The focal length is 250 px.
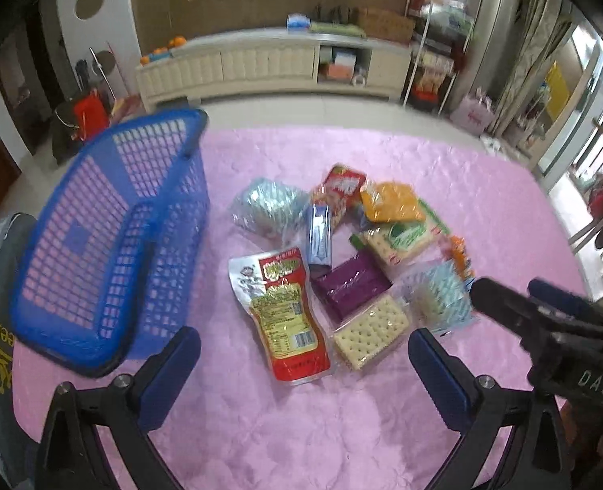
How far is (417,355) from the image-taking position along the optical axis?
0.307ft

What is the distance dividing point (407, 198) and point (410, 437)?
271 mm

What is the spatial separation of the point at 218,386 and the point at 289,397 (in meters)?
0.066

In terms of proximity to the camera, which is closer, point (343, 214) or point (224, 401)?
point (224, 401)

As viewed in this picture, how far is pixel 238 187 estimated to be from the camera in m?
0.311

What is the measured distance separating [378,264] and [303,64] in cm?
134.7

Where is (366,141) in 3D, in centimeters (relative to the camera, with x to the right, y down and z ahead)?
(10.9, -17.4, 37.8)

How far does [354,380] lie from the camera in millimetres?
199

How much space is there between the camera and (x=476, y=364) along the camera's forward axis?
20.1 cm

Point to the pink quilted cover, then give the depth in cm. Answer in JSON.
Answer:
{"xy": [298, 429], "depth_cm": 17.4}

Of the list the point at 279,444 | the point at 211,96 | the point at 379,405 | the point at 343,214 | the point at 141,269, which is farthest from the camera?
the point at 211,96

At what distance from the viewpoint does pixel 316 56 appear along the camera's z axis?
42.23 inches

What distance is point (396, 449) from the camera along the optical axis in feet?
0.525

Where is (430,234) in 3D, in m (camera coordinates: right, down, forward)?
(0.160, -0.014, 0.276)

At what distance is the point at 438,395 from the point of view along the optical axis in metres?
0.070

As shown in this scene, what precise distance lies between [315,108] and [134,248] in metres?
1.247

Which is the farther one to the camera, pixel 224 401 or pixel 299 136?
pixel 299 136

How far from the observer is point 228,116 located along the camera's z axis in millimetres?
1147
